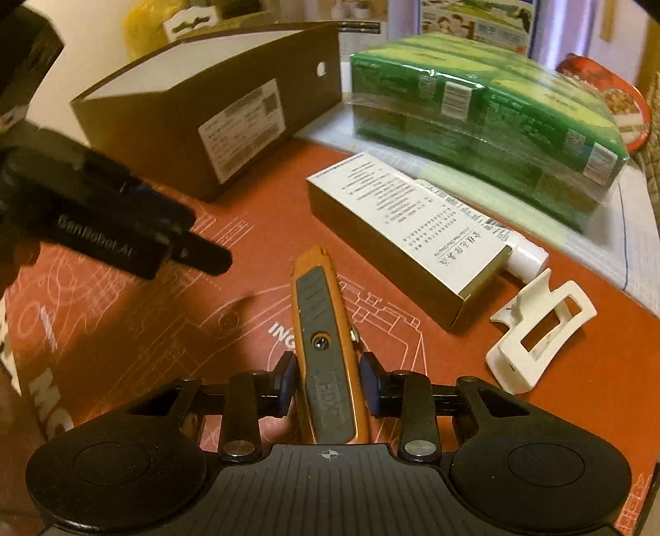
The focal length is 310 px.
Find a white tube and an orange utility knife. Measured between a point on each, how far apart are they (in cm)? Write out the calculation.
White tube: at (528, 259), depth ≈ 17.6 cm
Orange utility knife: at (333, 414), depth ≈ 11.8 cm
Gap in the image plane ≈ 14.8 cm
Depth gap = 17.6 - 11.8 = 5.8 cm
Distance = sqrt(gap in the image plane^2 + depth gap^2) = sqrt(14.8^2 + 5.8^2) = 15.9 cm
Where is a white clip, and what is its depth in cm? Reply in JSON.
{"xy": [516, 367], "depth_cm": 13.6}
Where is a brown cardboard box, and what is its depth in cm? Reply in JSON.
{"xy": [143, 116], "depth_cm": 20.6}
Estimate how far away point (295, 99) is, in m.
0.29
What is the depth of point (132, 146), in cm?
26.6
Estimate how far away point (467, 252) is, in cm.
17.0
